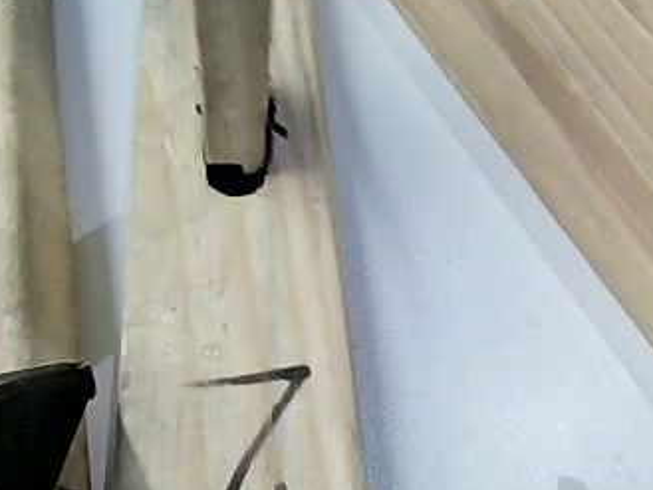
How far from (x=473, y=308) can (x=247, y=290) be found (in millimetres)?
49

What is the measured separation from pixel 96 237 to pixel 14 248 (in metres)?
0.02

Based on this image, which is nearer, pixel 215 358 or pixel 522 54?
pixel 215 358

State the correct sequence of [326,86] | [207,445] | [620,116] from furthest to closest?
[326,86]
[620,116]
[207,445]

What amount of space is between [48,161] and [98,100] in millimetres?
26

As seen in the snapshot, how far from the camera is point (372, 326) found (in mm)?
122

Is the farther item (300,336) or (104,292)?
(104,292)

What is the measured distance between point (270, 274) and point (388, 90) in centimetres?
7.3

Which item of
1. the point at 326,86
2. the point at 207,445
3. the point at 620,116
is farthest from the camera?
the point at 326,86

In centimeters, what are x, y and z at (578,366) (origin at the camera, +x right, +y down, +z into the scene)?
(5.1, 2.4, 11.6)

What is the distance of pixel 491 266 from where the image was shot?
0.13 meters

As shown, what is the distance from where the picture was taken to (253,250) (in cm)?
10.9

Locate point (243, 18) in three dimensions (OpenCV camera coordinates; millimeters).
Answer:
(-9, -26, 77)

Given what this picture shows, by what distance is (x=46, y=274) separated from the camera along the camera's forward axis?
0.12 metres

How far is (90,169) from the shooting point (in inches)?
5.77

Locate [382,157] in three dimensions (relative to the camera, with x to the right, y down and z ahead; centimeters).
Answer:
(1.3, -2.0, 14.7)

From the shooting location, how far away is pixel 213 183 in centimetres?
11.7

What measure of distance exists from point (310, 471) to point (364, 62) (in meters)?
0.11

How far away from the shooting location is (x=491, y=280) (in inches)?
5.03

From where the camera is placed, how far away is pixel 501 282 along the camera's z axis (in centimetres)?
12.8

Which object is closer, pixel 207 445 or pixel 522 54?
pixel 207 445

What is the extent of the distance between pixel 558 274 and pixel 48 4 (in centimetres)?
14.3

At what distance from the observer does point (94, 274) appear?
0.433ft
